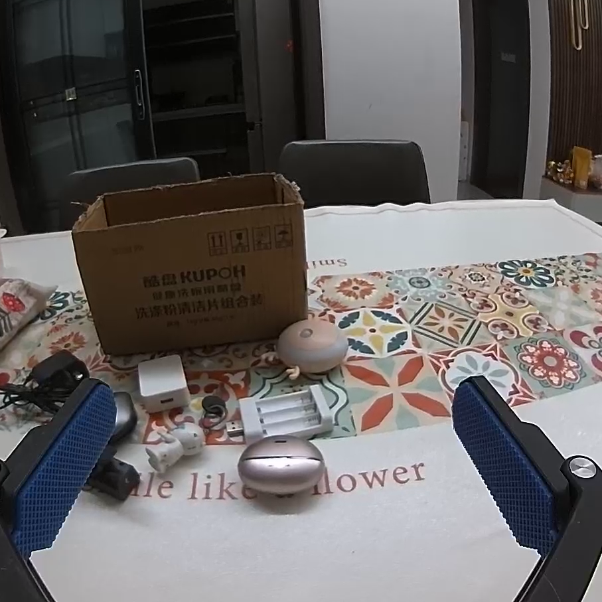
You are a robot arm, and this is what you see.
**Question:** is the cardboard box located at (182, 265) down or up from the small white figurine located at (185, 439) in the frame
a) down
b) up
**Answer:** b

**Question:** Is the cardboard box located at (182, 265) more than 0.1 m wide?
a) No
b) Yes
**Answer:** b

